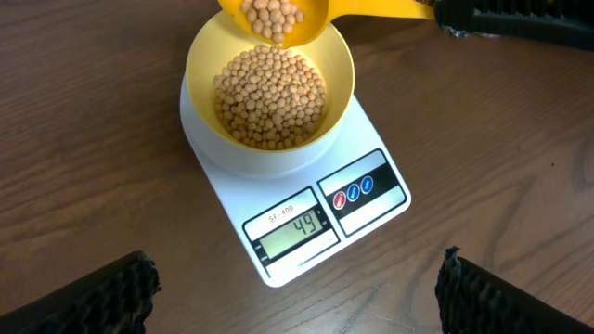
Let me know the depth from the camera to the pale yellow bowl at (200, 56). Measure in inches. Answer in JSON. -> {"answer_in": 8.5}
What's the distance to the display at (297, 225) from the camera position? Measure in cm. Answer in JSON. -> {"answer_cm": 25.5}
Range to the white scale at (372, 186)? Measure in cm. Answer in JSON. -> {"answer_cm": 26.8}
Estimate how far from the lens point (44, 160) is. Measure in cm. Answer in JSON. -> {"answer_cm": 26.3}
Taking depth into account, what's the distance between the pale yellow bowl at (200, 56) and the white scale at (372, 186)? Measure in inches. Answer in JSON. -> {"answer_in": 6.9}
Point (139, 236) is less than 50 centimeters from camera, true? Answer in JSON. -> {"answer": true}
